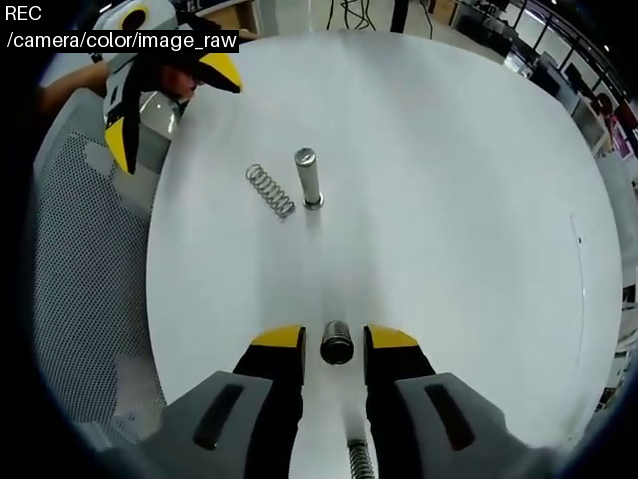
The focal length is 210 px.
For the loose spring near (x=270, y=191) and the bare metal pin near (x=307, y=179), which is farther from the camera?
the loose spring

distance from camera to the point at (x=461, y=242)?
149 mm

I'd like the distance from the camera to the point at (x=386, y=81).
211 mm

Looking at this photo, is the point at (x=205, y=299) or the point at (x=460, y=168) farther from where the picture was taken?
the point at (x=460, y=168)

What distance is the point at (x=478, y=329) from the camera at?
128 mm

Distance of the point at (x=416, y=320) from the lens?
134 mm

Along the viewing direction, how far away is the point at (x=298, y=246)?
152 mm

